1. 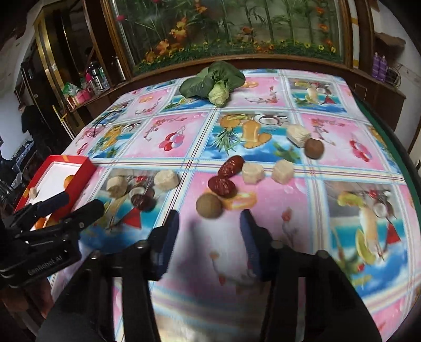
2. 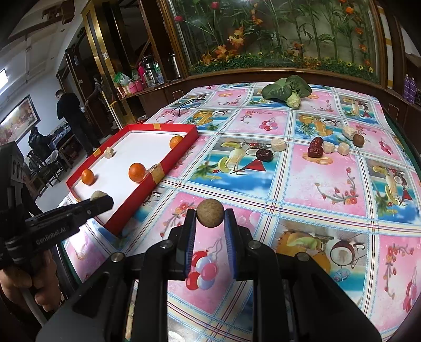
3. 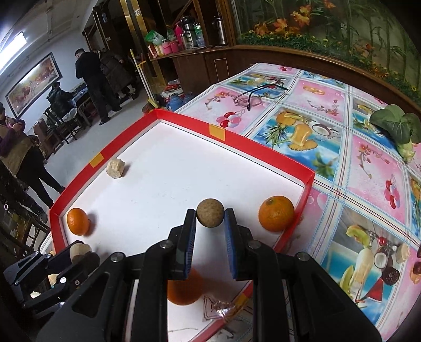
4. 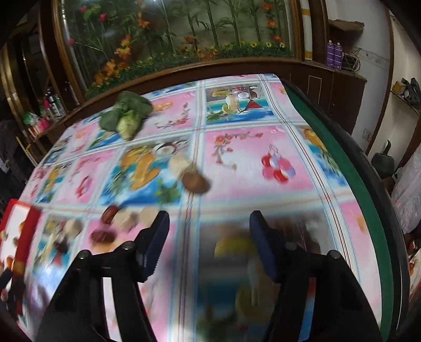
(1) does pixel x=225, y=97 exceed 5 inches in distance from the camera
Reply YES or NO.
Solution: YES
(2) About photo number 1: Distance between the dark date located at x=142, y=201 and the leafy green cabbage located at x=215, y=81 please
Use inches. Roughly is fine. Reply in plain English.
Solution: Roughly 10 inches in a straight line.
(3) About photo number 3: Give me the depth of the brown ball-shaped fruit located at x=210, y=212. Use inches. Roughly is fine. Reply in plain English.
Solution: Looks like 5 inches.
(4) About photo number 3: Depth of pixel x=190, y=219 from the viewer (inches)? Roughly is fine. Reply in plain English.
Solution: Somewhere near 4 inches.
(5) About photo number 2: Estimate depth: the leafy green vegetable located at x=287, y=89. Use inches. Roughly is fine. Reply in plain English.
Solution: It's 13 inches away.
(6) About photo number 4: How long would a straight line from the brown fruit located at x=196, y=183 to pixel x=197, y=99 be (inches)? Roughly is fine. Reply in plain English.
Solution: That's roughly 9 inches.
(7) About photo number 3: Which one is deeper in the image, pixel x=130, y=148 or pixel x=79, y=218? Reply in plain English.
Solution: That's pixel x=130, y=148.
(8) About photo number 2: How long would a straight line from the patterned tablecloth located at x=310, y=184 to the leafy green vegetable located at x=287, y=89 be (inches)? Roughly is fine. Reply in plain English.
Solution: Roughly 11 inches.
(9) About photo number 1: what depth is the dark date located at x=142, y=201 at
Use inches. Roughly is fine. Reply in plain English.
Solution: About 6 inches from the camera.
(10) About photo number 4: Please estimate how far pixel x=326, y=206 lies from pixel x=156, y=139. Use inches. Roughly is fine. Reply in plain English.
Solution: It comes to 10 inches.
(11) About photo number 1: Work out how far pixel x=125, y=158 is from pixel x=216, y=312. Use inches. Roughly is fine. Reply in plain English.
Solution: About 10 inches, straight-line.
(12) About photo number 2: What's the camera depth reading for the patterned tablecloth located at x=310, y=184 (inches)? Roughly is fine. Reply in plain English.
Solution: Roughly 7 inches from the viewpoint.
